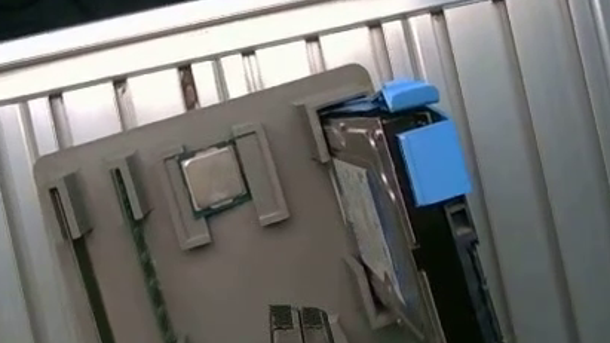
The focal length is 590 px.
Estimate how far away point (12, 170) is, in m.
0.35
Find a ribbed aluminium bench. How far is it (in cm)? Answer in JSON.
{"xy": [603, 113], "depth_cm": 36.6}
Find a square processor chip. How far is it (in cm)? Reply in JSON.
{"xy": [214, 178], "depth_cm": 34.0}
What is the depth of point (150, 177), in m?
0.34
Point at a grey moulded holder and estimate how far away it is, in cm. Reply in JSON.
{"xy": [233, 299], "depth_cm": 34.7}
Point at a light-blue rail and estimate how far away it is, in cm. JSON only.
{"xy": [428, 156], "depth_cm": 20.0}
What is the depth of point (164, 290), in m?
0.35
